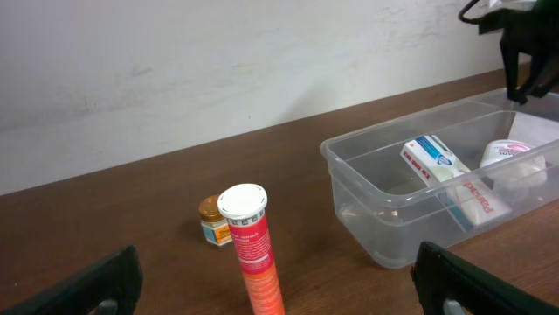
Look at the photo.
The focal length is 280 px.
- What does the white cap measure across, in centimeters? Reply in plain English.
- About 3.3 cm, judging by the image.
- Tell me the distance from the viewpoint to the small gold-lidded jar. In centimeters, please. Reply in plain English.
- Maybe 33.0 cm.
